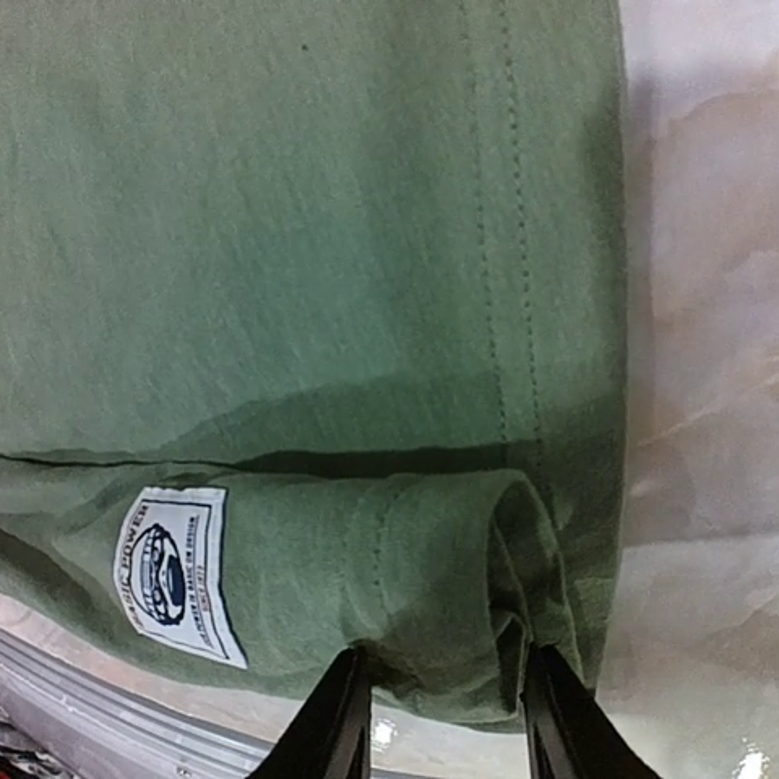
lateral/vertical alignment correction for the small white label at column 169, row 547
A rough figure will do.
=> 0.06 m to the left and 0.01 m up.
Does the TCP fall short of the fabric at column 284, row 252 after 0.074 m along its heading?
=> No.
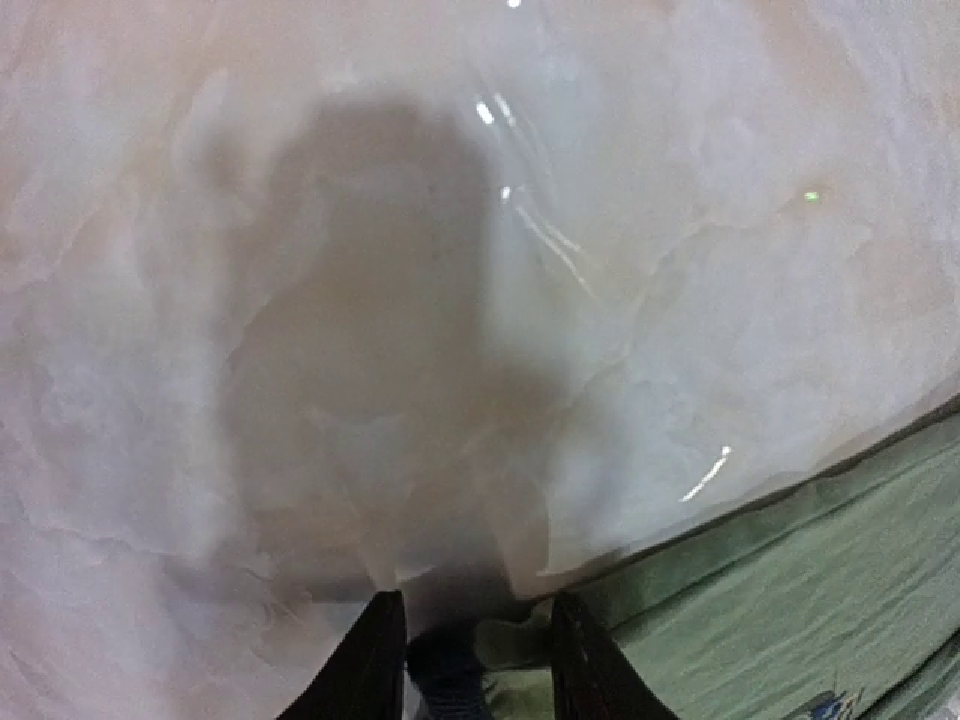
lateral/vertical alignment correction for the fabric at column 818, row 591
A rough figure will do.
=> 0.12 m to the right and 0.04 m down.
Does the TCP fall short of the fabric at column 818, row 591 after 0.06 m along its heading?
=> No.
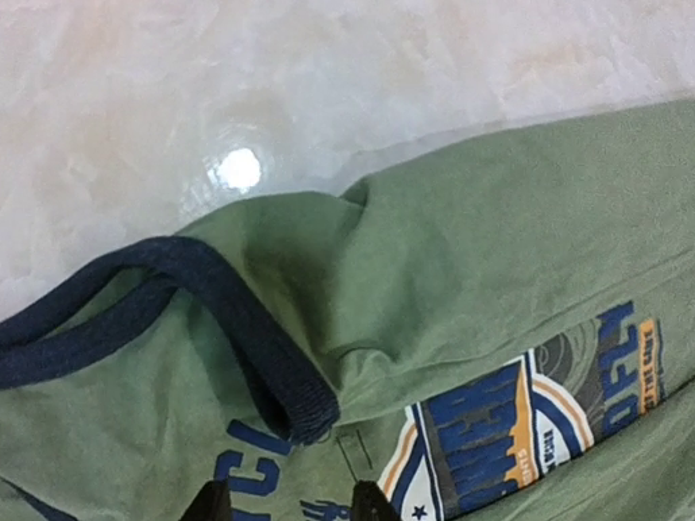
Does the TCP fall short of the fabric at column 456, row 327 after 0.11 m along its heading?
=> No.
